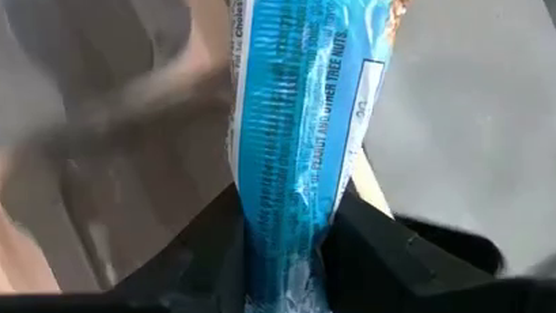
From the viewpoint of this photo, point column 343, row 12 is 0.071 metres away.
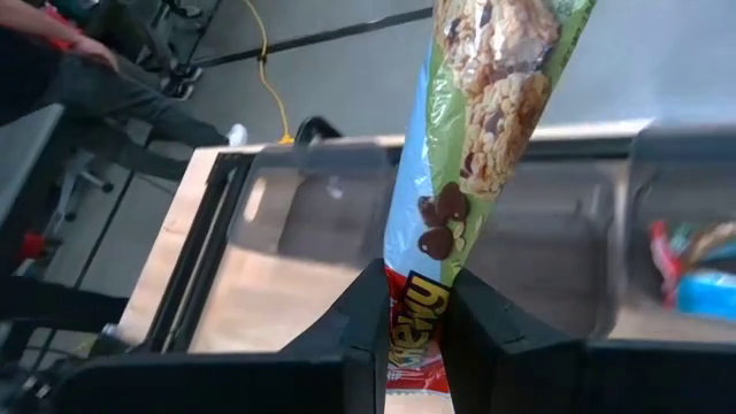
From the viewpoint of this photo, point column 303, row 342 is 0.060 metres away.
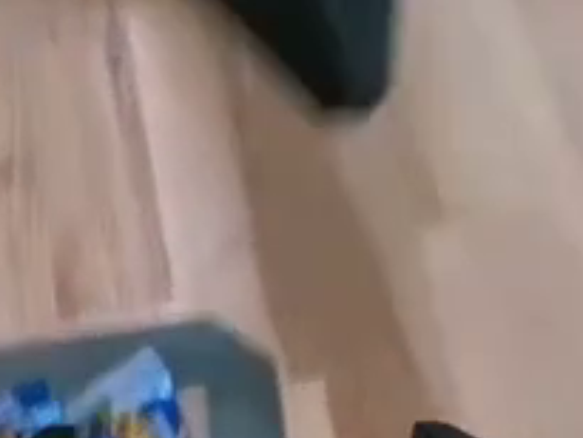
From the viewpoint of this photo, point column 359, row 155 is 0.362 metres away.
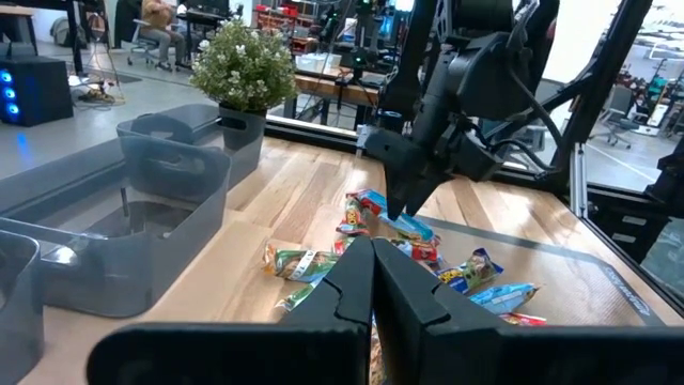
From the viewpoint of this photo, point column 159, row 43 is 4.262 metres away.
